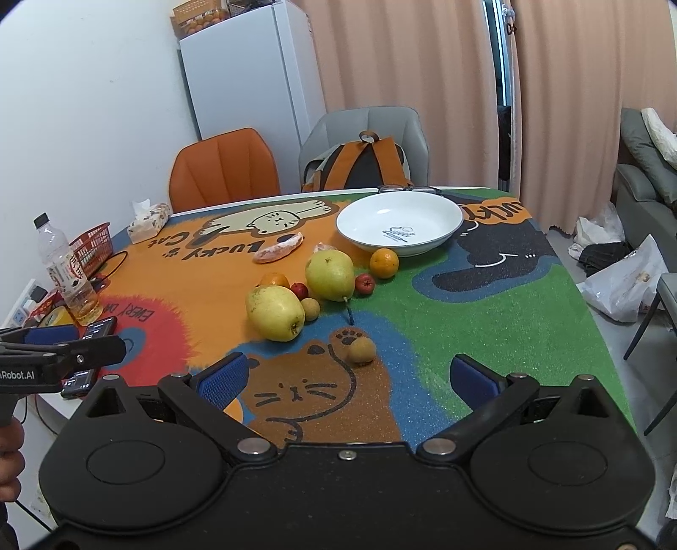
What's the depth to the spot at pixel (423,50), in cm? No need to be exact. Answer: 130
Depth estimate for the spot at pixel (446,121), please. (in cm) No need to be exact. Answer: 150
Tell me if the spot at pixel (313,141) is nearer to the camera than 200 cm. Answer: yes
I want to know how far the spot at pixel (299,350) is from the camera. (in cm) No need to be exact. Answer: 34
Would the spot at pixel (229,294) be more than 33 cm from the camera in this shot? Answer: yes
